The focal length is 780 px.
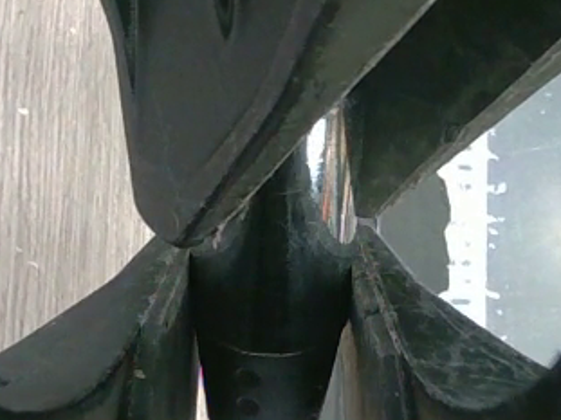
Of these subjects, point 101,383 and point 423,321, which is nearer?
point 101,383

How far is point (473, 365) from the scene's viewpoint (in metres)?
0.08

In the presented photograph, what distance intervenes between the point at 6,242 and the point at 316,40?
357 mm

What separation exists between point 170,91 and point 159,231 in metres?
0.02

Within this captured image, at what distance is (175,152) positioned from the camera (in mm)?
95

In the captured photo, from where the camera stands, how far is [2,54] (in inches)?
15.47

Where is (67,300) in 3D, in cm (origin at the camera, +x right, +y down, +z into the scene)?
(-10.8, 4.5, 39.9)

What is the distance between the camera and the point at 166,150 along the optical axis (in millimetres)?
97

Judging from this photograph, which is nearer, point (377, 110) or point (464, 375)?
point (464, 375)

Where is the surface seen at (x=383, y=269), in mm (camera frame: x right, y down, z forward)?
(14, 8, 111)

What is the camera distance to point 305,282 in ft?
0.36

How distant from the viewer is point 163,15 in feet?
0.29

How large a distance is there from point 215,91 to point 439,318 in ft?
0.12

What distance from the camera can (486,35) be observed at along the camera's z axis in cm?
9.6

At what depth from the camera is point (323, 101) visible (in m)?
0.08

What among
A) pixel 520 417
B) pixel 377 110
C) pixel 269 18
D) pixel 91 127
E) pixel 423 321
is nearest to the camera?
pixel 520 417

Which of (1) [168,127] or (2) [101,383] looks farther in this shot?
(1) [168,127]

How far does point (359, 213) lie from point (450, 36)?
3.3 centimetres

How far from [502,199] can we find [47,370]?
16.18 inches

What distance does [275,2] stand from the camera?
68 mm

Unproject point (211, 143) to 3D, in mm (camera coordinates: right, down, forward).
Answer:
(-8, -8, 87)

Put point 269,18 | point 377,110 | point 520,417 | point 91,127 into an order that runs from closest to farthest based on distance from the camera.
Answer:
1. point 520,417
2. point 269,18
3. point 377,110
4. point 91,127

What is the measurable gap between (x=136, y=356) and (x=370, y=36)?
0.131 feet
